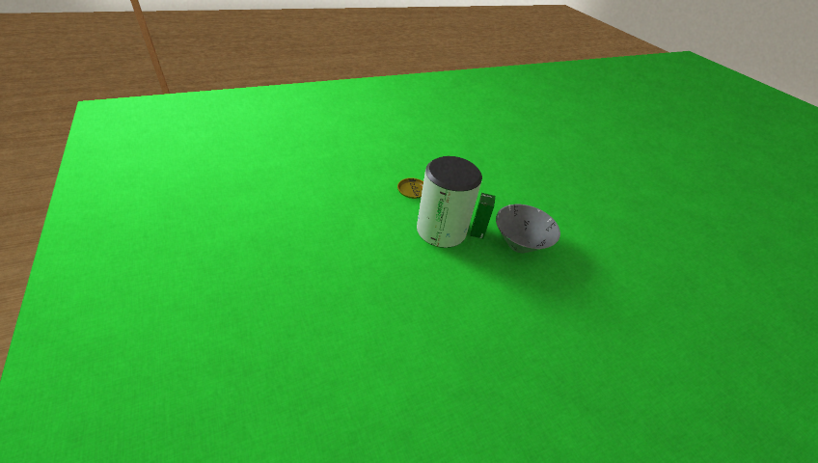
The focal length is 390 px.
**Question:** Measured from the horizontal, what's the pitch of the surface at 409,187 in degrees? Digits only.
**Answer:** 1

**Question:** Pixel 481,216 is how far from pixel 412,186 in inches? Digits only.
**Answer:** 5.8

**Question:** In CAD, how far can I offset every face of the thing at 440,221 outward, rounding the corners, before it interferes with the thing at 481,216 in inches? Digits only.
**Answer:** 0.2

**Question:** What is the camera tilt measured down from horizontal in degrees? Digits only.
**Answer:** 44

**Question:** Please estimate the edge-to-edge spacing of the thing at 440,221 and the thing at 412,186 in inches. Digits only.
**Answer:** 1.5

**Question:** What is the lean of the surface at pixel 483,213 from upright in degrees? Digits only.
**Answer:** 0

